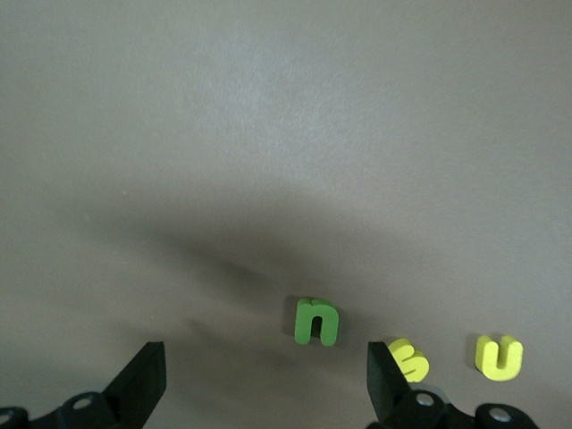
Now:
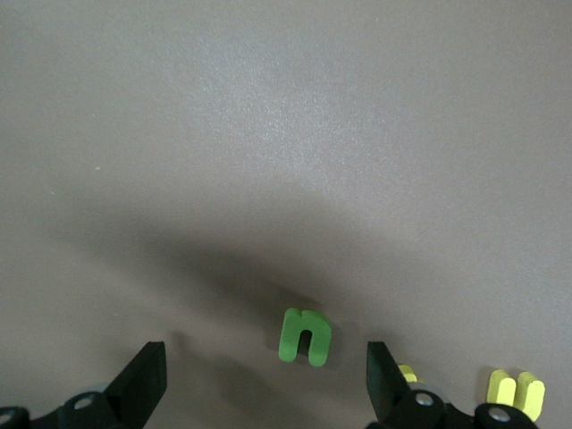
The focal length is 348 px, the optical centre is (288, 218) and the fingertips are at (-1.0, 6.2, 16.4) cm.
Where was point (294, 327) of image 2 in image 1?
[306, 314]
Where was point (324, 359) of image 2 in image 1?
[334, 340]
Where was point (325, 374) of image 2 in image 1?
[336, 352]
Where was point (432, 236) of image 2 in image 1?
[419, 227]
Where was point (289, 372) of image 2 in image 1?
[304, 352]
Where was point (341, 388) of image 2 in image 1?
[351, 363]
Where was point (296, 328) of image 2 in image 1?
[308, 315]
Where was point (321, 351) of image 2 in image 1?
[331, 333]
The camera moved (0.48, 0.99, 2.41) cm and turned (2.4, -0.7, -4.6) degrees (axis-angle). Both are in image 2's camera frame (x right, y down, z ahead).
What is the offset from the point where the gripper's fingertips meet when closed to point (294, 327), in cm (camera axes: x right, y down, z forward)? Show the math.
In image 1: (306, 314)
Lens distortion: small
Corrected for the turn = (306, 314) rotated by (-2.4, 0.7, 4.6) degrees = (302, 331)
Disparity in x = 302 - 294 = 8 px, too small to triangulate
Estimated depth ≈ 16.2 cm
Right of the camera = (x - centre x) · depth / focal length = (294 - 288) · 16.2 / 348 = 0.3 cm
Down from the camera = (y - centre y) · depth / focal length = (327 - 218) · 16.2 / 348 = 5.1 cm
Offset = (right, down, depth) - fingertips = (0.3, 5.1, 16.2) - (-1.0, 6.2, 16.4) = (1.3, -1.1, -0.2) cm
Is that point where the fingertips would close? maybe
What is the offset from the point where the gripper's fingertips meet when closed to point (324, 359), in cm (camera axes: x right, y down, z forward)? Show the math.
In image 1: (334, 340)
Lens distortion: small
Corrected for the turn = (334, 340) rotated by (-2.4, 0.7, 4.6) degrees = (328, 360)
Disparity in x = 328 - 324 = 4 px, too small to triangulate
Estimated depth ≈ 16.4 cm
Right of the camera = (x - centre x) · depth / focal length = (324 - 288) · 16.4 / 348 = 1.7 cm
Down from the camera = (y - centre y) · depth / focal length = (359 - 218) · 16.4 / 348 = 6.6 cm
Offset = (right, down, depth) - fingertips = (1.7, 6.6, 16.4) - (-1.0, 6.2, 16.4) = (2.7, 0.4, 0.0) cm
Is that point where the fingertips would close? maybe
